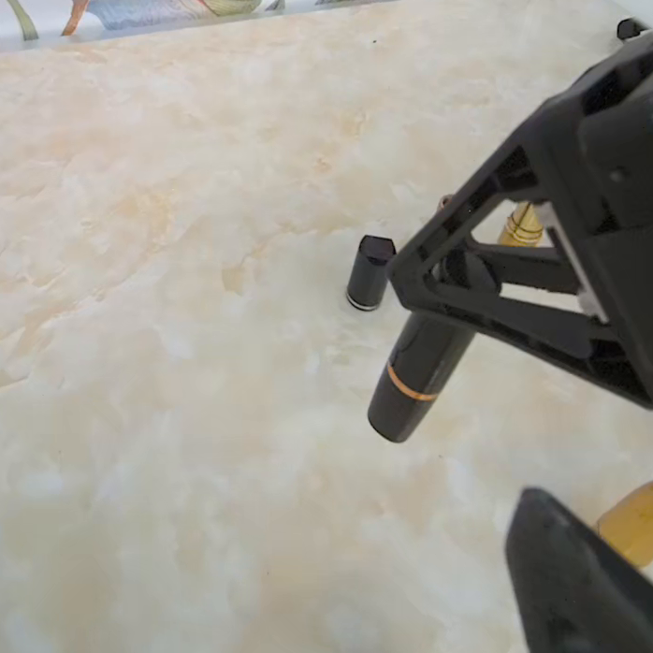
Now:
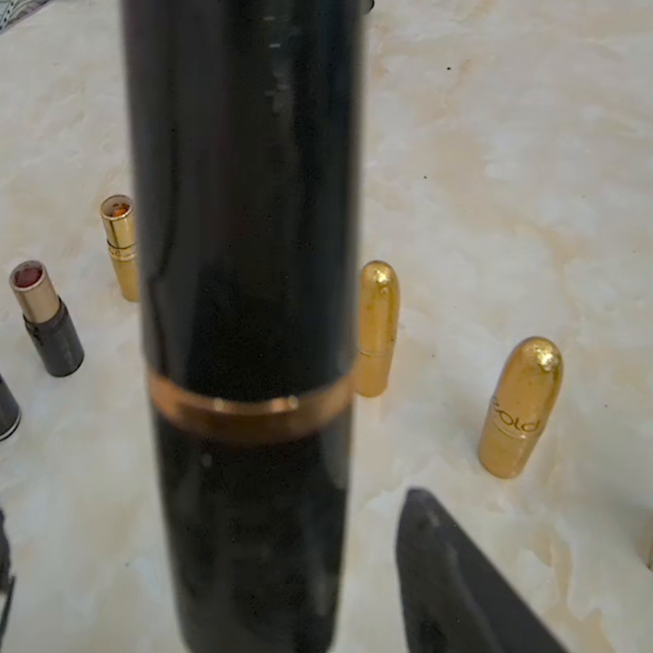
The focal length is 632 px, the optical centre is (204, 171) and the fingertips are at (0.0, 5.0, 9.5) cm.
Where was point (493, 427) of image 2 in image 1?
out of view
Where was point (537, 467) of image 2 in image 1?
out of view
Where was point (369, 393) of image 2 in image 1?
out of view
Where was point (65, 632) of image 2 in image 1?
[383, 471]
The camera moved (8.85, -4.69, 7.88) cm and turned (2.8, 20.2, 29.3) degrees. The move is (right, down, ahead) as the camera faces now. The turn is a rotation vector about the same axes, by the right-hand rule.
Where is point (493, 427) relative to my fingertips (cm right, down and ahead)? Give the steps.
Match in image 1: out of view, so can't triangulate
Estimated depth: about 24.1 cm
Right of the camera: about 11.1 cm
Down from the camera: about 9.2 cm
Offset = (right, down, depth) - fingertips = (11.1, 9.2, 24.1) - (0.0, 5.0, 9.5) = (11.1, 4.2, 14.6) cm
Between the fingers? no
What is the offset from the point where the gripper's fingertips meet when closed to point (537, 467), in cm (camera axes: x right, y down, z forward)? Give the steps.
Match in image 1: out of view, so can't triangulate
Estimated depth: about 25.6 cm
Right of the camera: about 13.5 cm
Down from the camera: about 11.3 cm
Offset = (right, down, depth) - fingertips = (13.5, 11.3, 25.6) - (0.0, 5.0, 9.5) = (13.5, 6.3, 16.1) cm
Between the fingers? no
